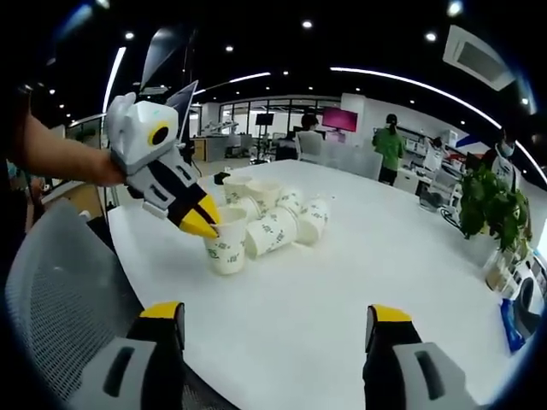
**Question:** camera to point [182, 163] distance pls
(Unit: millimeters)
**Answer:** Roughly 207 millimeters

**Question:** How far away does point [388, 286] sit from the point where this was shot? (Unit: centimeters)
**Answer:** Roughly 24.8 centimeters

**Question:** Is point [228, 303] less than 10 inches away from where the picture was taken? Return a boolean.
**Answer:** True

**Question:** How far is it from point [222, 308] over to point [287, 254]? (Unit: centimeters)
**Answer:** Roughly 15.3 centimeters

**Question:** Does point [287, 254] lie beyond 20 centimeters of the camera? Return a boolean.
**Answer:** True

